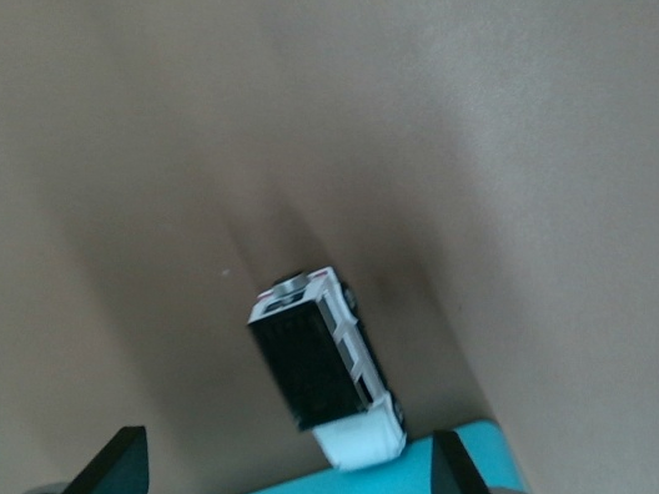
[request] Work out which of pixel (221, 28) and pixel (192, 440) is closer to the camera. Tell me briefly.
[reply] It's pixel (221, 28).
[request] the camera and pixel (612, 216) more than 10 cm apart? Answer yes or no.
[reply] Yes.
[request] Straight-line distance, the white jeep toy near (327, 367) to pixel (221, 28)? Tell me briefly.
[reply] 19.9 cm or so.
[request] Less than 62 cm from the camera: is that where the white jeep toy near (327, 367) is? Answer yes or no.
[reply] Yes.
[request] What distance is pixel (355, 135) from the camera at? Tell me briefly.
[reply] It's roughly 27.7 cm from the lens.
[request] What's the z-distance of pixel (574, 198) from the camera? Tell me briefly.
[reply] Approximately 26.2 cm.
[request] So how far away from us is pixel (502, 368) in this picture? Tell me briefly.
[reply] Depth: 28.9 cm.
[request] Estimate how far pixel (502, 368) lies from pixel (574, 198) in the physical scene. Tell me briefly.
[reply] roughly 10.7 cm
